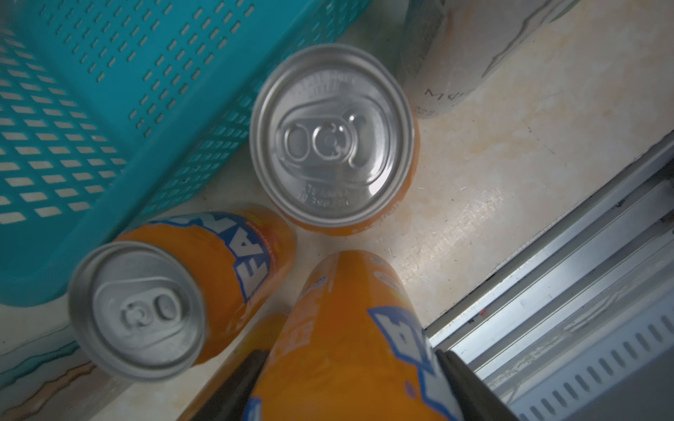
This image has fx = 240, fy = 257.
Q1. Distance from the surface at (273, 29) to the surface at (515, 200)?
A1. 20 cm

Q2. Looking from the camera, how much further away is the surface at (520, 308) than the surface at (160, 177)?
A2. 11 cm

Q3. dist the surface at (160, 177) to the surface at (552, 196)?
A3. 25 cm

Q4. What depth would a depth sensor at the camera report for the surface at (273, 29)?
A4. 8 cm

